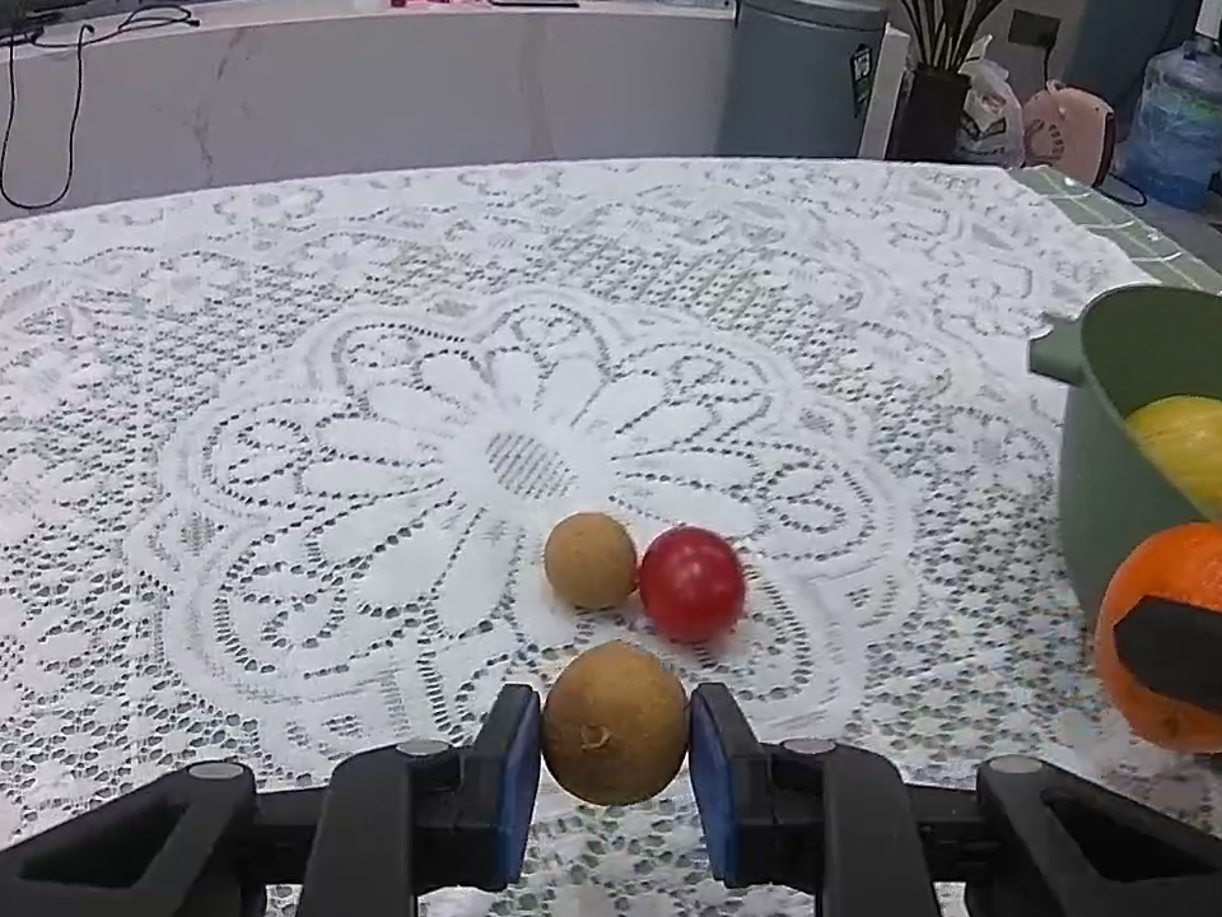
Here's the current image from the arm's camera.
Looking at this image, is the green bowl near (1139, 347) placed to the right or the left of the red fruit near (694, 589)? right
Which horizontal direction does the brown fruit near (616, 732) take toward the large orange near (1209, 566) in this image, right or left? right
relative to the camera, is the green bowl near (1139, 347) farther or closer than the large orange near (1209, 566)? farther
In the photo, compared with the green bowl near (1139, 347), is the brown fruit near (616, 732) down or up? down
